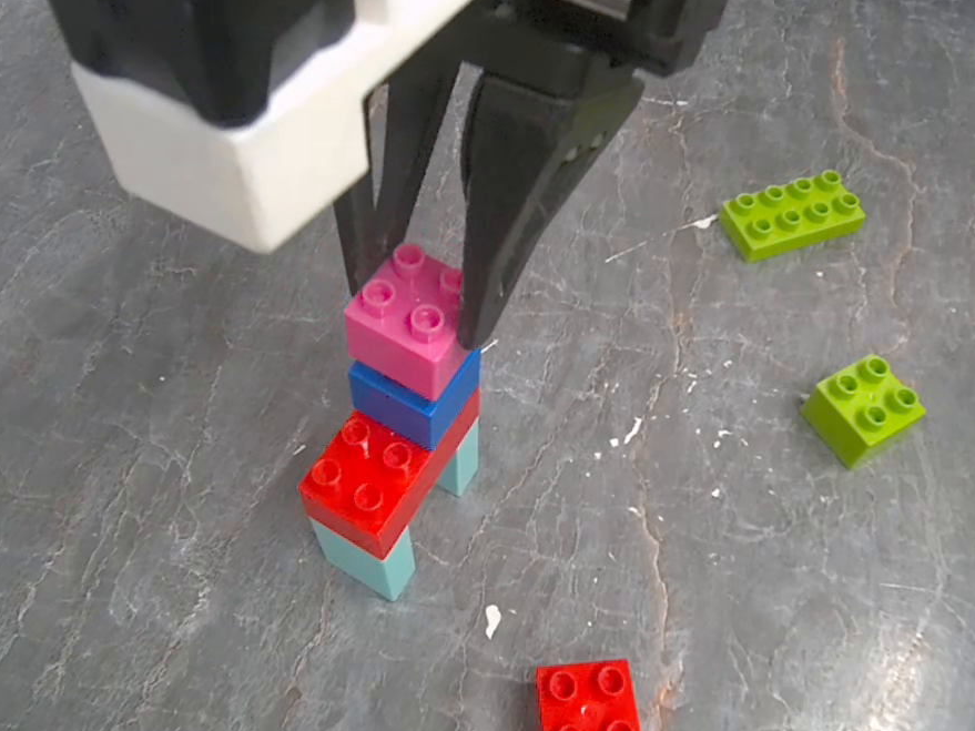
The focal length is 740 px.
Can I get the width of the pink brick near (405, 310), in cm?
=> 3.4cm
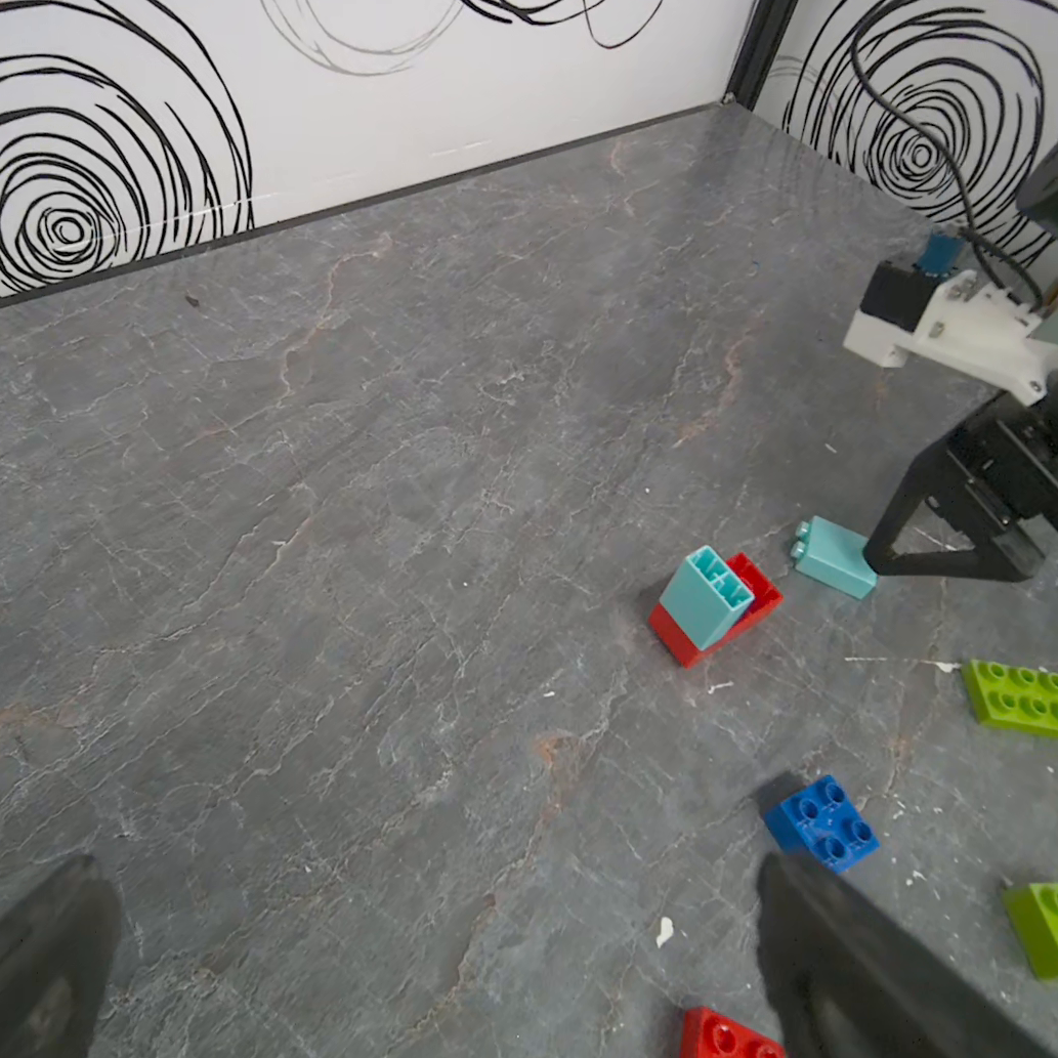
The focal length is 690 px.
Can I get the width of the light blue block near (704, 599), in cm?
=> 3.7cm
